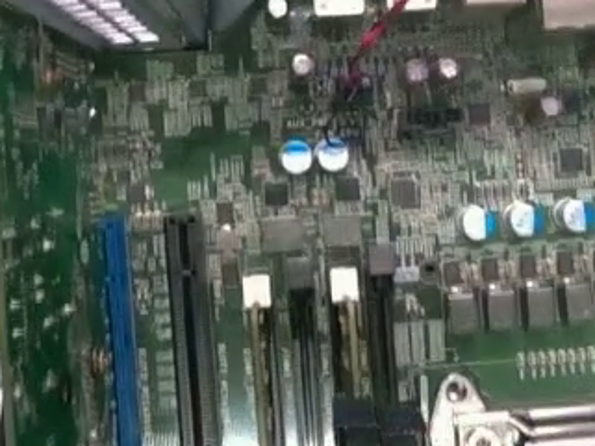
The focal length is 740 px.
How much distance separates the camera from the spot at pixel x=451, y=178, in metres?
0.19
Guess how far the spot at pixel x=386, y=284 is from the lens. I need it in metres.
0.19
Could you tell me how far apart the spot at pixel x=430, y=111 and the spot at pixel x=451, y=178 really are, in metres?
0.02
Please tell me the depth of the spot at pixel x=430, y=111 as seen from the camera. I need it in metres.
0.19
